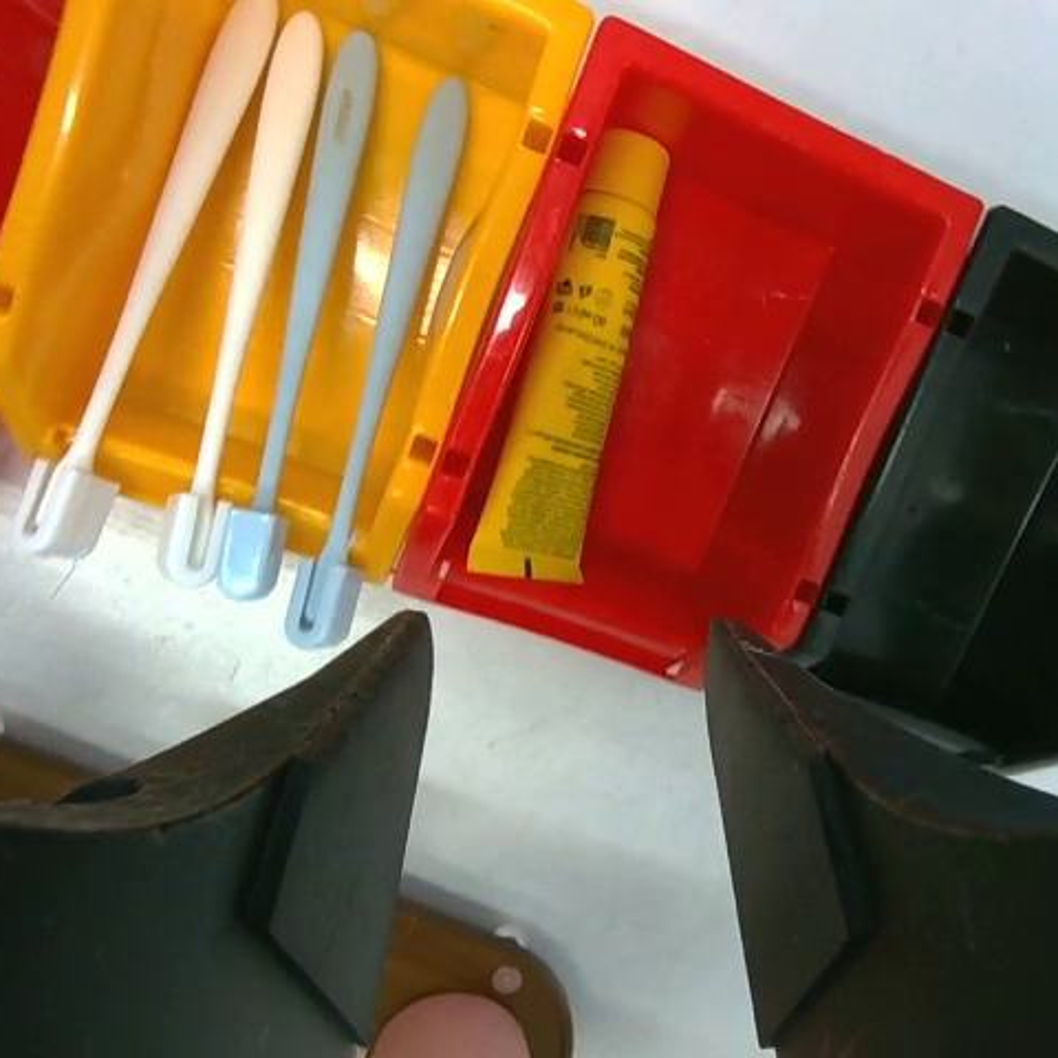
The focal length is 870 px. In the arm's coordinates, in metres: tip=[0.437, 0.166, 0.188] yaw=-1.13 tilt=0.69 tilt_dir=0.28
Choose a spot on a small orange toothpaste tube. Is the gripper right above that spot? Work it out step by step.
Small orange toothpaste tube: at (530, 534)
Where the gripper would land: (518, 505)
Gap right in the picture ≈ 0.005 m
Gap up in the picture ≈ -0.011 m
Picture right, in the arm's axes = (cos(yaw), sin(yaw)) = (cos(-1.13), sin(-1.13)) = (0.427, -0.904)
Picture up, in the arm's axes = (-sin(yaw), cos(yaw)) = (0.904, 0.427)
Move = gap right × picture right + gap up × picture up = 0.005 × (0.427, -0.904) + (-0.011) × (0.904, 0.427) = (-0.008, -0.009) m
New position = tip + move = (0.437, 0.166) + (-0.008, -0.009) = (0.429, 0.157) m
Length of the move = √((-0.008)² + (-0.009)²) = 0.012 m
Lined up (within 0.02 m)? 0.012 < 0.02, so yes
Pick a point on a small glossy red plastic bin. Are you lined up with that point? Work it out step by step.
Small glossy red plastic bin: at (810, 252)
Where the gripper would land: (518, 505)
Gap right in the picture ≈ 0.110 m
Gap up in the picture ≈ 0.085 m
Picture right, in the arm's axes = (cos(yaw), sin(yaw)) = (cos(-1.13), sin(-1.13)) = (0.427, -0.904)
Picture up, in the arm's axes = (-sin(yaw), cos(yaw)) = (0.904, 0.427)
Move = gap right × picture right + gap up × picture up = 0.110 × (0.427, -0.904) + 0.085 × (0.904, 0.427) = (0.124, -0.063) m
New position = tip + move = (0.437, 0.166) + (0.124, -0.063) = (0.561, 0.103) m
Length of the move = √(0.124² + (-0.063)²) = 0.139 m
Lined up (within 0.02 m)? 0.139 ≥ 0.02, so no
